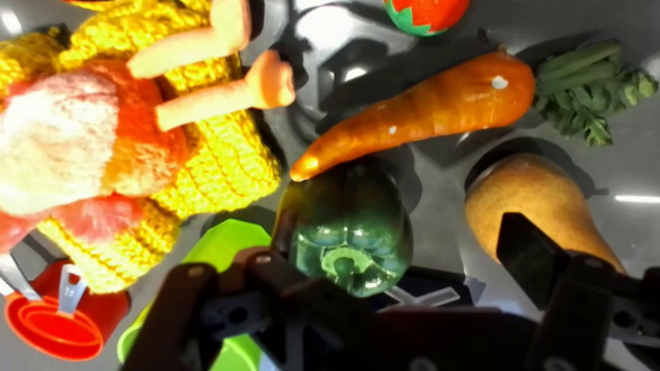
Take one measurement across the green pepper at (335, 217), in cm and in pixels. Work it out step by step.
True span ≈ 7.8 cm
Opposite edges: (321, 174), (363, 296)
Span in the image = √((363 - 321)² + (296 - 174)²) = 129 px
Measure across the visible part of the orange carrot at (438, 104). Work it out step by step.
True span ≈ 11.6 cm
Opposite edges: (319, 137), (534, 79)
Span in the image = √((534 - 319)² + (137 - 79)²) = 223 px
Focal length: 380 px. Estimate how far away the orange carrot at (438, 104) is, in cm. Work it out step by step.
Depth = focal length · true span / span in the image = 380 · 11.6 / 223 = 19.8 cm
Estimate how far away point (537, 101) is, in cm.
21.7
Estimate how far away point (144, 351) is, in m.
0.08
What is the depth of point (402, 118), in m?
0.20
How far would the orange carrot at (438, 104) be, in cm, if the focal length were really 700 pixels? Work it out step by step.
Depth = focal length · true span / span in the image = 700 · 11.6 / 223 = 36.4 cm
